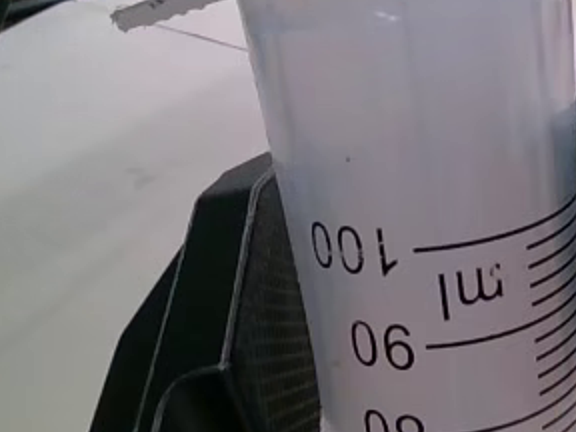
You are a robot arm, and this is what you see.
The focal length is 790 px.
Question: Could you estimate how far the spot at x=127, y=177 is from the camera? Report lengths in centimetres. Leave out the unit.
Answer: 42.0

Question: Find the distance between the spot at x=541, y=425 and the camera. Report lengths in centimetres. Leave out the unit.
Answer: 8.6

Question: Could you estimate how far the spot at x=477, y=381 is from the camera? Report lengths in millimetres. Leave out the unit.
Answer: 82

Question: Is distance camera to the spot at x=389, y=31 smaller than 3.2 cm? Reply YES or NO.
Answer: NO.

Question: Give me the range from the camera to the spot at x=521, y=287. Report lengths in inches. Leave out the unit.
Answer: 3.1

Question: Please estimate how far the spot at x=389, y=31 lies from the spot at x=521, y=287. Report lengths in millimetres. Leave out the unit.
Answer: 29

